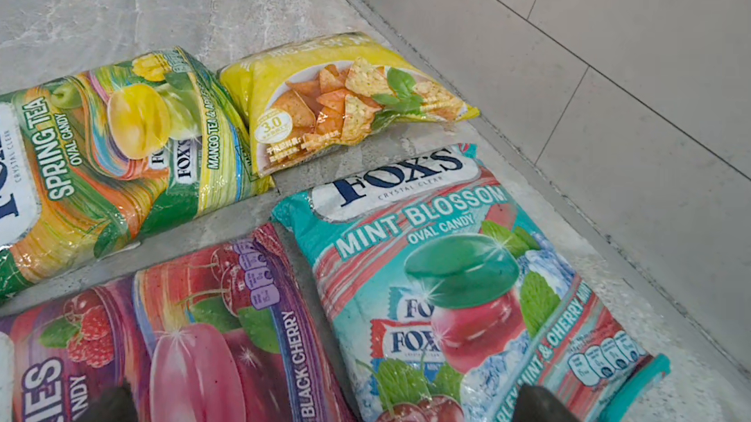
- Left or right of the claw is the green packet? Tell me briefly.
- Confirmed: left.
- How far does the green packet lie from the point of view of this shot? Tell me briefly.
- About 233 millimetres.
